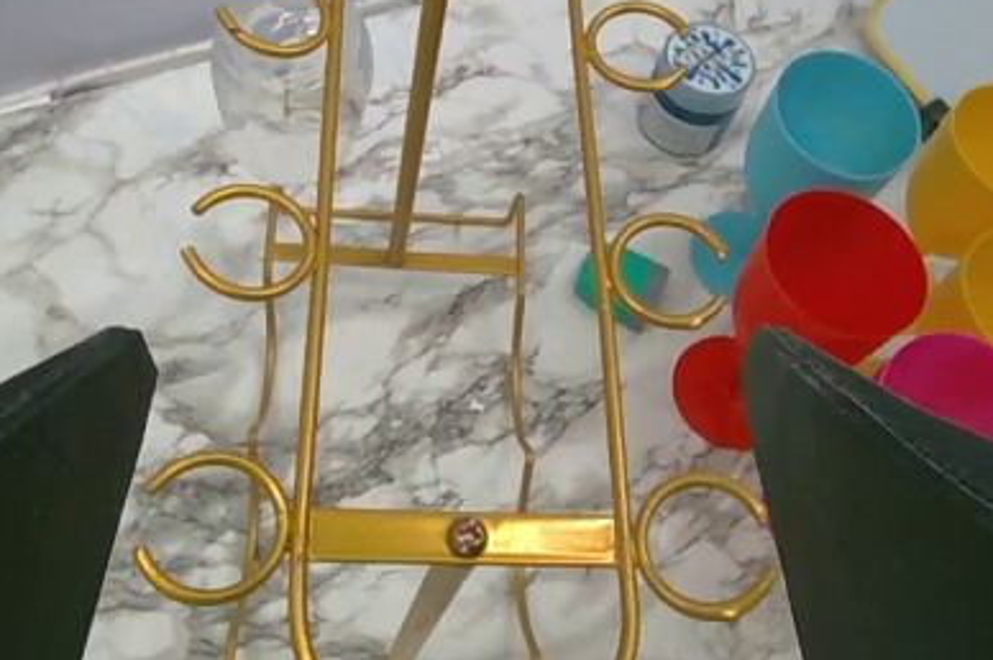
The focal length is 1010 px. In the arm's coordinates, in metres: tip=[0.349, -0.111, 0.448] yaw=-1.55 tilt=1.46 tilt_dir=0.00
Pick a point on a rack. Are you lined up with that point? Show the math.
Rack: pixel (316, 533)
Spot straight below the gripper: (408, 539)
Offset right in the picture ≈ -0.021 m
Offset up in the picture ≈ 0.000 m
Picture right, in the arm's axes = (cos(yaw), sin(yaw)) = (cos(-1.55), sin(-1.55)) = (0.021, -1.000)
Picture up, in the arm's axes = (-sin(yaw), cos(yaw)) = (1.000, 0.021)
Move = offset right * picture right + offset up * picture up = -0.021 * (0.021, -1.000) + 0.000 * (1.000, 0.021) = (0.000, 0.021) m
New position = tip + move = (0.349, -0.111) + (0.000, 0.021) = (0.349, -0.090) m
Length of the move = sqrt(0.000^2 + 0.021^2) = 0.021 m
Lined up (within 0.02 m)? 0.021 >= 0.02, so no
